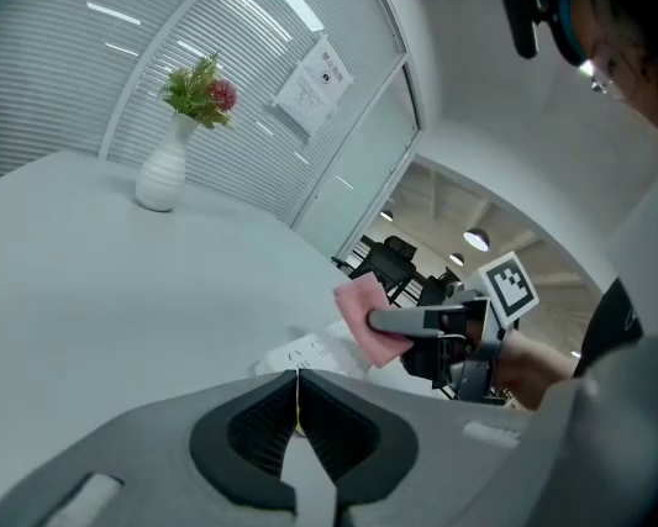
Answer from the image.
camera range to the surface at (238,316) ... 21.1 cm
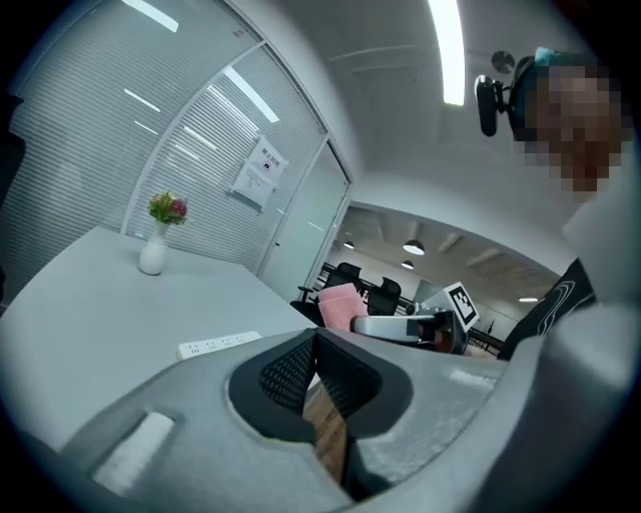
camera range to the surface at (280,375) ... 6.3 cm
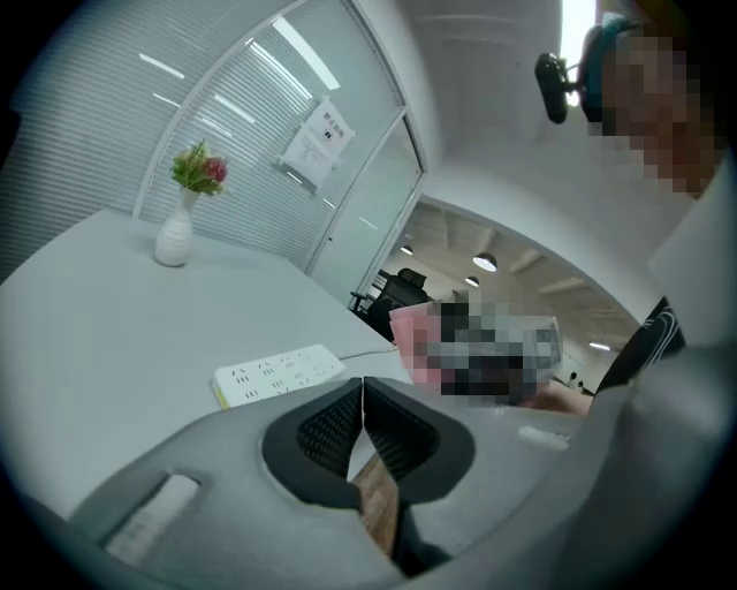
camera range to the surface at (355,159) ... 112.5 cm
